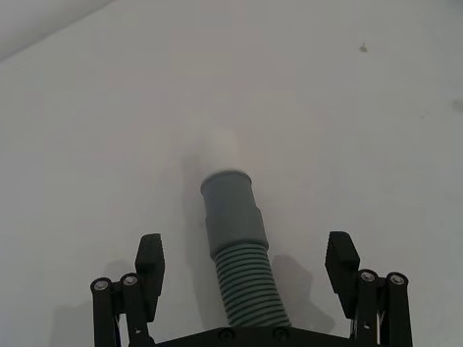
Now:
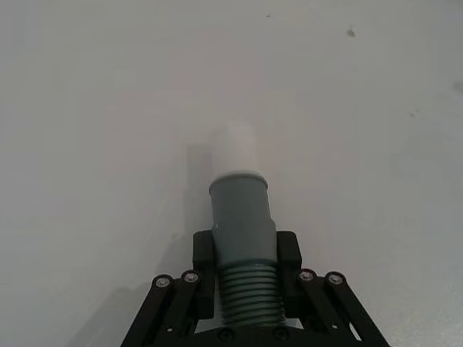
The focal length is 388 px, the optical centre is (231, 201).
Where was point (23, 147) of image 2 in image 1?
[79, 157]
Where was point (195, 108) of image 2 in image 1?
[221, 120]
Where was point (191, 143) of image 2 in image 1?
[218, 149]
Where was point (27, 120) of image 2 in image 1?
[83, 136]
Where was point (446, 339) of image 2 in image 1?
[454, 317]
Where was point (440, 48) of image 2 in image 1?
[450, 56]
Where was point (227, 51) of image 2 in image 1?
[249, 71]
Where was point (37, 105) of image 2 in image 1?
[91, 124]
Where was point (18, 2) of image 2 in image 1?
[78, 44]
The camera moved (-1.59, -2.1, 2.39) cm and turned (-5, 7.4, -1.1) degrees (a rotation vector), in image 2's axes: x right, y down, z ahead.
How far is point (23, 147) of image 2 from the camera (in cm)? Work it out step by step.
Same point in image 1: (79, 157)
Lens distortion: small
Without the rotation = (79, 157) rotated by (5, -7.4, 1.1) degrees = (16, 115)
Shift in y = 115 - 147 = -32 px
Pixels from centre = 115 - 201 = -86 px
Depth = (focal length * move down - pixels from centre * move ahead) / shift = (388 * (-2.1) - (-86) * 2.39) / (-32) = (-814.8 - (-205.54)) / (-32) = -609.26 / (-32) = 19.0 cm
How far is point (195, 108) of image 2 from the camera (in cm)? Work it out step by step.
Same point in image 1: (221, 120)
Lens distortion: small
Without the rotation = (221, 120) rotated by (5, -7.4, 1.1) degrees = (172, 82)
Shift in y = 82 - 108 = -26 px
Pixels from centre = 82 - 201 = -119 px
Depth = (focal length * move down - pixels from centre * move ahead) / shift = (388 * (-2.1) - (-119) * 2.39) / (-26) = (-814.8 - (-284.41)) / (-26) = -530.39 / (-26) = 20.4 cm
